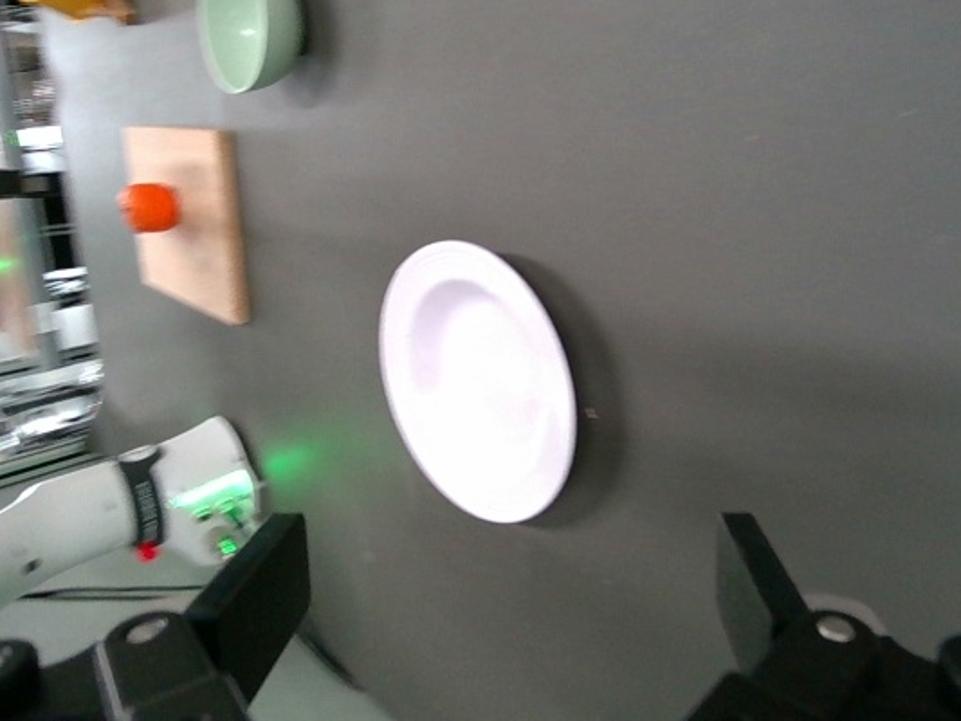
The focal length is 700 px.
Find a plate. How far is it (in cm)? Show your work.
Location: (476, 374)
Edges: (432, 246), (523, 520)
Size in pixels = √((523 − 432)² + (520 − 246)²) = 289 px
Physical size ≈ 21.5 cm
Depth = focal length × physical size / size in pixels = 700 × 21.5 / 289 = 52.1 cm
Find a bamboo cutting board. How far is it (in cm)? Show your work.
Location: (192, 262)
Edges: (177, 129), (195, 308)
Size in pixels = √((195 − 177)² + (308 − 129)²) = 180 px
Physical size ≈ 24.2 cm
Depth = focal length × physical size / size in pixels = 700 × 24.2 / 180 = 94.1 cm
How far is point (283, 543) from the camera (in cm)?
13.8
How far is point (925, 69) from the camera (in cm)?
31.2
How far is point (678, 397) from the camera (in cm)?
43.8
